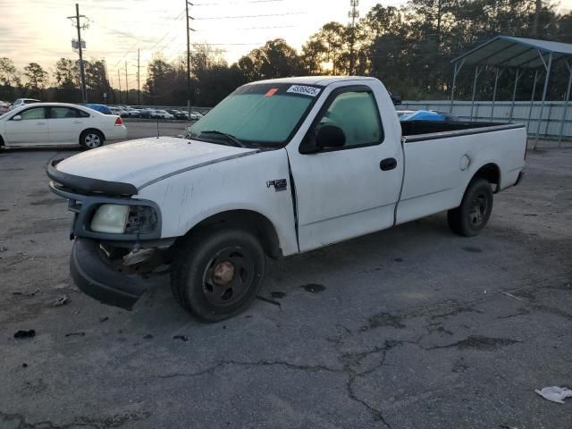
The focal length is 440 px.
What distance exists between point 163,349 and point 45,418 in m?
0.89

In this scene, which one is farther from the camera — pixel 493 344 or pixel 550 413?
pixel 493 344

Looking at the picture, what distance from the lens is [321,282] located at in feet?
14.7

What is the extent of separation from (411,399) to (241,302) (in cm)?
157

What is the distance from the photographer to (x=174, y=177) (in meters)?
3.14

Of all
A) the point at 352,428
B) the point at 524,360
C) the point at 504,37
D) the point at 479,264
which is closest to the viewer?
the point at 352,428

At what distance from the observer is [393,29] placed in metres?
68.7

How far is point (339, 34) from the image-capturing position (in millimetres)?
71125

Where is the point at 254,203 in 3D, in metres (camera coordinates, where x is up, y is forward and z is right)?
(0.09, 3.49, -0.25)

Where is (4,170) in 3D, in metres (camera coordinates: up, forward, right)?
(1.12, 11.22, -7.12)

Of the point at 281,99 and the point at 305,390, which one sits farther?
the point at 281,99

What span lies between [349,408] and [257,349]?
87 cm

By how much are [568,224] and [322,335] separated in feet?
17.5

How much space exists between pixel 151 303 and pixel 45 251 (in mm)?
2119

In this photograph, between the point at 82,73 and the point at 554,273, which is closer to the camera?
the point at 554,273

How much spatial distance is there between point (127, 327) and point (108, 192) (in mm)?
1198

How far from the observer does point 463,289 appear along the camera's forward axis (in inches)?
172

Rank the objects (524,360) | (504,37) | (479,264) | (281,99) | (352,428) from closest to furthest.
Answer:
(352,428) → (524,360) → (281,99) → (479,264) → (504,37)

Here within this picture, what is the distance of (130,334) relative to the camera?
3475 millimetres

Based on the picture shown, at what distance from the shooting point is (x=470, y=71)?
4909 cm

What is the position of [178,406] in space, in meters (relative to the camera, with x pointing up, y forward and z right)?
(-1.15, 2.66, -0.65)

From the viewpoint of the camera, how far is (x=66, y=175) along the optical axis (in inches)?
131

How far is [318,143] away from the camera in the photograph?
378 centimetres
